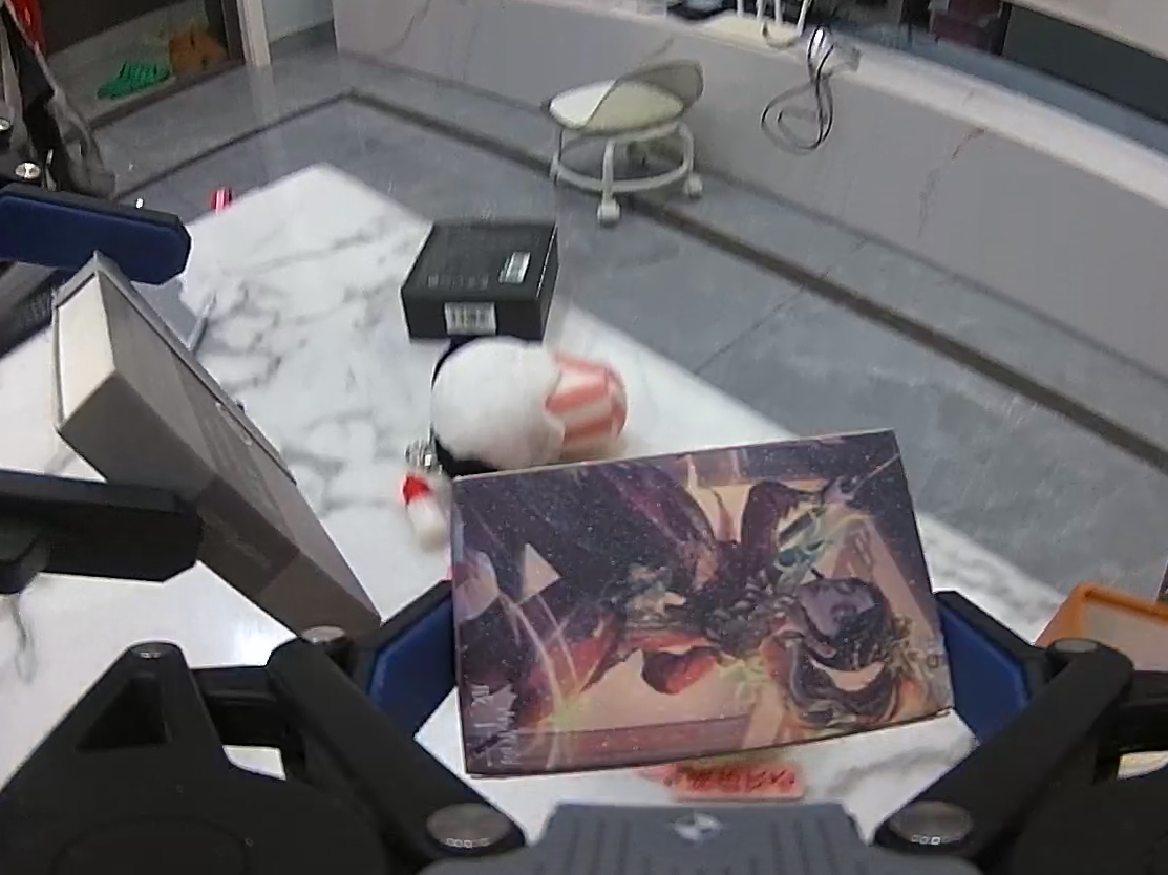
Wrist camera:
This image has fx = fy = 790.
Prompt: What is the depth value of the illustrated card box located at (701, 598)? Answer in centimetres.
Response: 11.7 centimetres

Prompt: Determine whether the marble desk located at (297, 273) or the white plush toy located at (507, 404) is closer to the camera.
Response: the white plush toy

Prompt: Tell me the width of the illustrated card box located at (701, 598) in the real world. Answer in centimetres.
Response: 4.7 centimetres

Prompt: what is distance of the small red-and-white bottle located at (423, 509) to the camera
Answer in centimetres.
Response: 42.2 centimetres

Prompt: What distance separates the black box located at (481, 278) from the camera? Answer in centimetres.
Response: 54.3 centimetres

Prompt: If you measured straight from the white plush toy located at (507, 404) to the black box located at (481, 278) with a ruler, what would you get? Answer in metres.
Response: 0.160 metres

